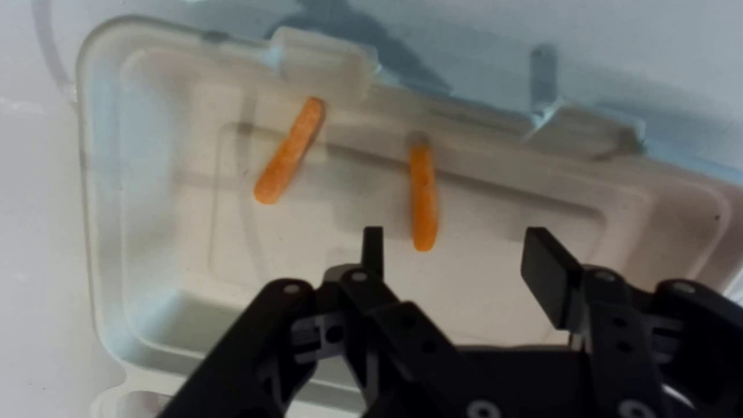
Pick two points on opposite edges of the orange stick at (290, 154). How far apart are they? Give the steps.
Actual span: about 4.5 cm
Opposite edges: (261, 202), (322, 102)
Span in pixels = sqrt((322 - 261)^2 + (202 - 102)^2) = 117 px
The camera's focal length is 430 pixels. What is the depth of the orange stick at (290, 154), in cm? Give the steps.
Depth = focal length * actual span / span in pixels = 430 * 4.5 / 117 = 16.5 cm
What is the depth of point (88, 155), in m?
0.140
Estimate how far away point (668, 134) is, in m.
0.158
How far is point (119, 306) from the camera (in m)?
0.174
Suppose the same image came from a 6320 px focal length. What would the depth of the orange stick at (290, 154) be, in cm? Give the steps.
Depth = focal length * actual span / span in pixels = 6320 * 4.5 / 117 = 243.1 cm
